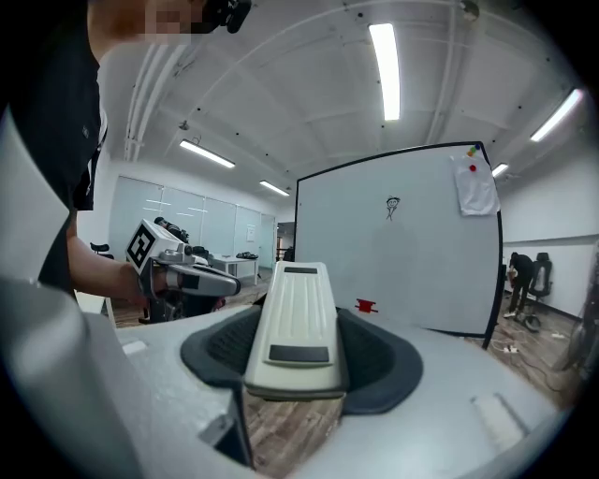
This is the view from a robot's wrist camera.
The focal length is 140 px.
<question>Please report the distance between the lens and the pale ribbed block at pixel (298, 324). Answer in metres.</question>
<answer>0.083</answer>
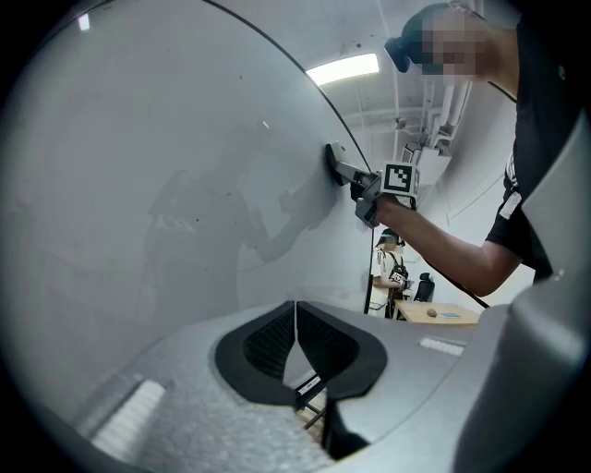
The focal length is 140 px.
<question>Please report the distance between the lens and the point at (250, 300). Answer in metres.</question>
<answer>0.198</answer>
